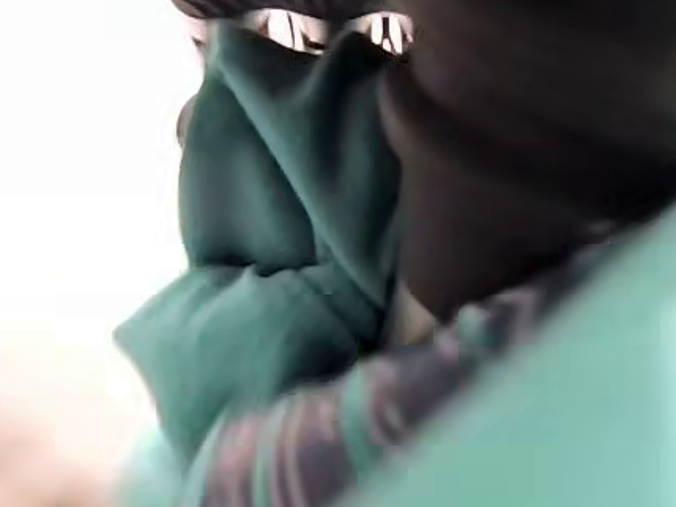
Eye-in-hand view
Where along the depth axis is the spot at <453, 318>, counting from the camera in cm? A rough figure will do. 8 cm
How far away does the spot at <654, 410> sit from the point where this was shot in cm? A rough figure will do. 5 cm
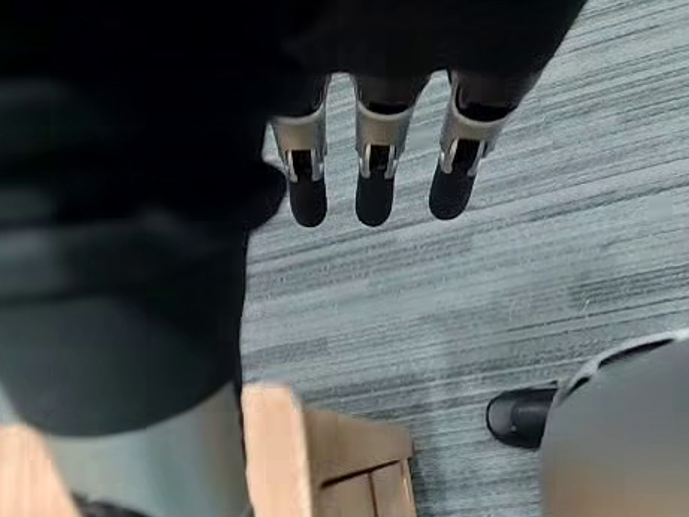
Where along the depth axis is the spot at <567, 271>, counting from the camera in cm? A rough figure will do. 66 cm
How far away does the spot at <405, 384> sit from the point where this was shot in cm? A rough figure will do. 66 cm
